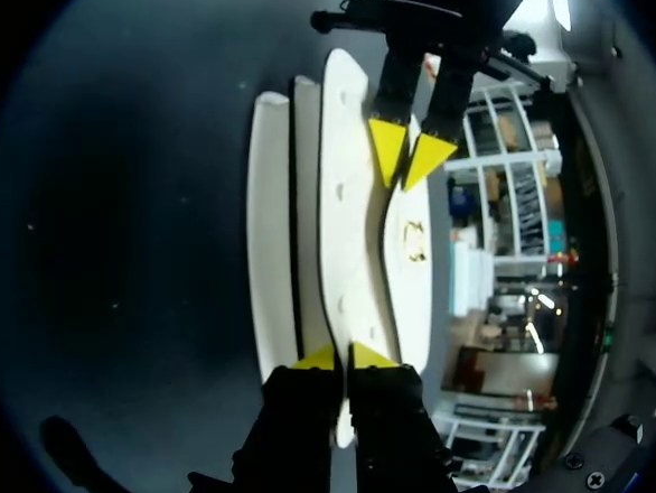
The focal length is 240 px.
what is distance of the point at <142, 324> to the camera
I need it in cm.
7.5 cm.
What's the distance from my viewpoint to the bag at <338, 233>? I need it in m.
0.101 m.
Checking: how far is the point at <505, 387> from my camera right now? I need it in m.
3.138 m.
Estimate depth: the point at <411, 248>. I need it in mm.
151 mm.
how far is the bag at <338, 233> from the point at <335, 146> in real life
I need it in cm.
3.9 cm.
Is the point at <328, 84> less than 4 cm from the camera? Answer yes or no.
No.
